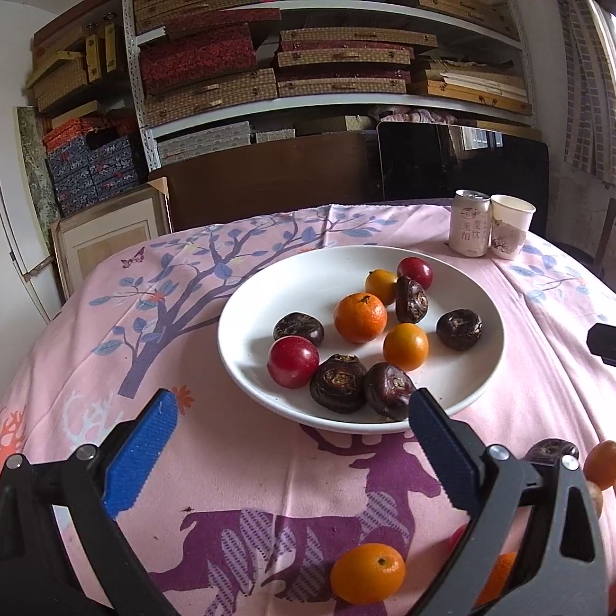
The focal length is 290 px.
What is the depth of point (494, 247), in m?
0.356
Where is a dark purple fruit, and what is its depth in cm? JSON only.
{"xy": [337, 385], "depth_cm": 18.7}
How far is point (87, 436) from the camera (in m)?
0.195
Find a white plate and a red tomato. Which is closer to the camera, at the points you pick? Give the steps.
White plate: pixel (310, 281), depth ≈ 33.5 cm
Red tomato: pixel (292, 358), depth ≈ 20.1 cm
Comparison: 20.1 < 33.5
Closer: red tomato
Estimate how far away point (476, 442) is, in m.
0.068
